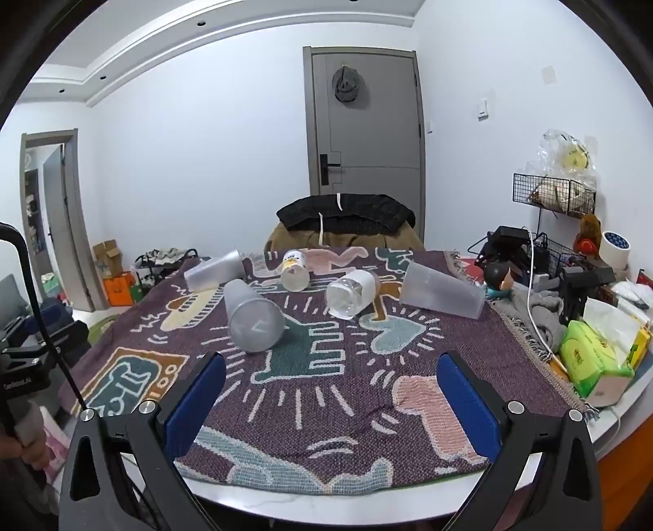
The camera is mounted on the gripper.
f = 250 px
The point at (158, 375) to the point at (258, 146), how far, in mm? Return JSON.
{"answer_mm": 1792}

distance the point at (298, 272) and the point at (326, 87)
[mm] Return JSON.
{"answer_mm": 1681}

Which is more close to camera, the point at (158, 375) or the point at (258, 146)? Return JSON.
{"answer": "point at (158, 375)"}

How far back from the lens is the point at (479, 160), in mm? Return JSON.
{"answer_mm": 976}

